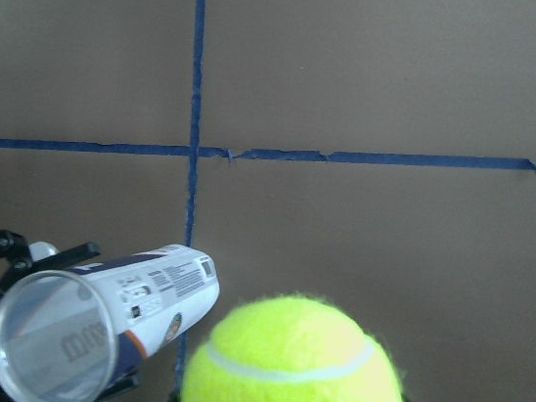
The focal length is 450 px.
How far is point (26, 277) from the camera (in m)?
0.266
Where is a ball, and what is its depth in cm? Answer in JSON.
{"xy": [284, 349], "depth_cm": 14.1}
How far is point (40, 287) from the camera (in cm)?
26.2
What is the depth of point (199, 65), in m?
0.460
